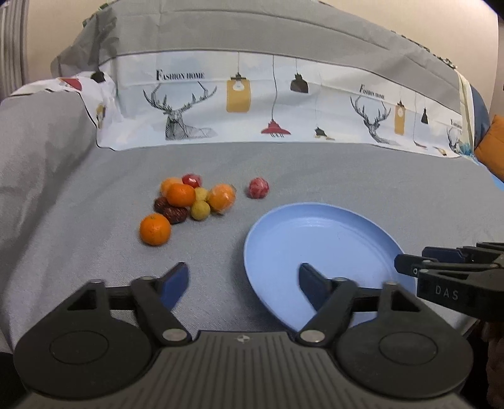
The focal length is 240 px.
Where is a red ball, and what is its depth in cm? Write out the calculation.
Pixel: (258, 188)
Endpoints: (248, 188), (269, 188)
Span in pixels = 269 - 248 = 21 px
True span ≈ 3.2 cm
Distance = focal length × true span / span in pixels = 240 × 3.2 / 21 = 36.6 cm
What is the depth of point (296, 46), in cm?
54.0
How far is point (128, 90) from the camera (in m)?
0.505
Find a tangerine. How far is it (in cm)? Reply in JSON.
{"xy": [154, 227], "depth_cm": 26.4}
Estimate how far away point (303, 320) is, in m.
0.212
